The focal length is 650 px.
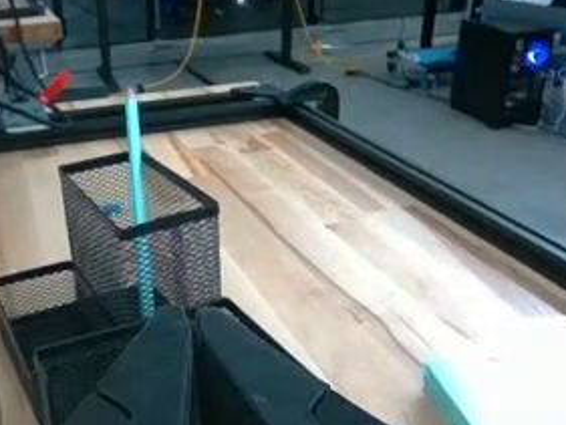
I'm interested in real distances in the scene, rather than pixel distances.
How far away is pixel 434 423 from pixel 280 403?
0.29 m

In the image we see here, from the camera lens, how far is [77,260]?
37.9cm

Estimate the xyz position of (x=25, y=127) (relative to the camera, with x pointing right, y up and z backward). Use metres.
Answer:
(-0.288, 0.096, -0.698)

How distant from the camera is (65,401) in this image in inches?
11.63

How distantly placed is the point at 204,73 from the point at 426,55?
1.39 metres

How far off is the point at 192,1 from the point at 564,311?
15.267 feet

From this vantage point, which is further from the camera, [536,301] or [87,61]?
[87,61]

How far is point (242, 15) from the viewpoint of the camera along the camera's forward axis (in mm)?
5027

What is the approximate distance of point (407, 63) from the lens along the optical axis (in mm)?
4279

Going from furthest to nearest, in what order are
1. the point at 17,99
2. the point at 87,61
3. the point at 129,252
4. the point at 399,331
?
the point at 87,61 > the point at 17,99 > the point at 399,331 > the point at 129,252

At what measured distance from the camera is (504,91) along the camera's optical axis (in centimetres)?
347.8

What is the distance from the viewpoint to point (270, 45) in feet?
17.10

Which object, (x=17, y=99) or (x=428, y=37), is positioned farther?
(x=428, y=37)

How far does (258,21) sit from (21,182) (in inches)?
186.46

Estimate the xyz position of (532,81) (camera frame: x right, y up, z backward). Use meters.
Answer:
(1.176, 0.635, -3.503)

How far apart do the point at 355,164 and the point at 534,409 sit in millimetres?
359

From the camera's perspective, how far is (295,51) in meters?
5.16

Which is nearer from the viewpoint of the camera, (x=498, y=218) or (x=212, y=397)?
(x=212, y=397)

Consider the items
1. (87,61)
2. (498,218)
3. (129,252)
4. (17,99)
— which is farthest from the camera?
(87,61)

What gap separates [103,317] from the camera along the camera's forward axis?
356 mm

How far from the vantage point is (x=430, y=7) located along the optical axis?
474.3cm

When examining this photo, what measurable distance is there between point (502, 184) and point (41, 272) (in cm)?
271.9

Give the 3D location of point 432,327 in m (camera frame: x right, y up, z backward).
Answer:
(0.086, -0.069, -0.418)
